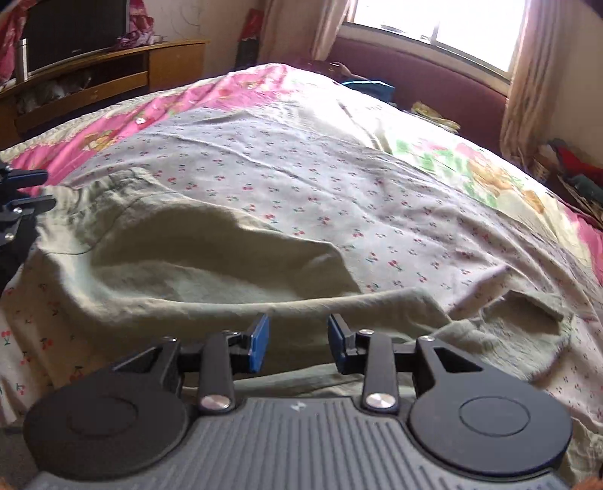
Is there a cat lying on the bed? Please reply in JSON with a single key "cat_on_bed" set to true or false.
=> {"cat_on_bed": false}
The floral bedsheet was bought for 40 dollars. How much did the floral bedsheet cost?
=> 40 dollars
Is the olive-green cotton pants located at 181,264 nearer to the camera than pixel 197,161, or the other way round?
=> olive-green cotton pants located at 181,264
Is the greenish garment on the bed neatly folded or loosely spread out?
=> It is loosely spread out and rumpled across the bed.
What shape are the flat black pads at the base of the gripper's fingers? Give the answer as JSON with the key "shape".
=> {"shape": "round"}
